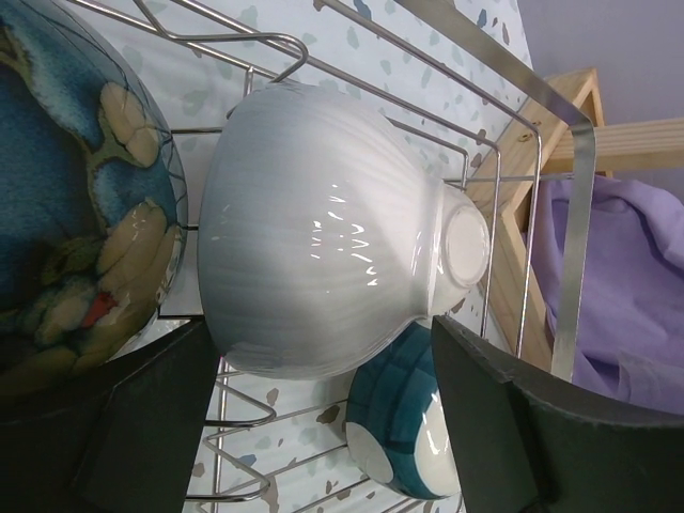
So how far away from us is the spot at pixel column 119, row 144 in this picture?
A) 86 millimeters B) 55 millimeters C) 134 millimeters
A)
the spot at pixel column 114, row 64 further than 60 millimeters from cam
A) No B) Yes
B)
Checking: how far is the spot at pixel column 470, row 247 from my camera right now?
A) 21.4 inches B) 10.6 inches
B)
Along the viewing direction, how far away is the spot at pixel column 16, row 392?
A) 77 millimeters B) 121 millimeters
A)
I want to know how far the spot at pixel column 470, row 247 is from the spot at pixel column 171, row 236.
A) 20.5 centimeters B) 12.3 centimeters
A)
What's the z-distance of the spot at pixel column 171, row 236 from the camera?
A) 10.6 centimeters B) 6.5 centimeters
A)
